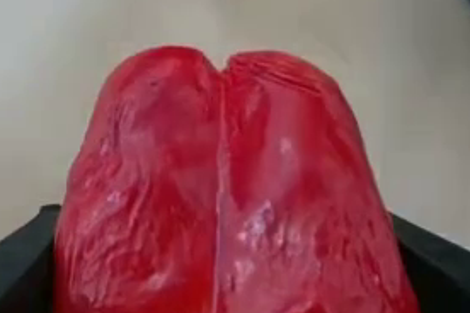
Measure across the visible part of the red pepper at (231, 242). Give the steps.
Actual size ≈ 5.1 cm
Edge pixels: (55, 242), (394, 242)
Size in the image = 394 - 55 = 339 px
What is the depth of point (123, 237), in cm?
8.0
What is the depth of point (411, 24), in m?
0.26
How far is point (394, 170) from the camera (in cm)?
23.3
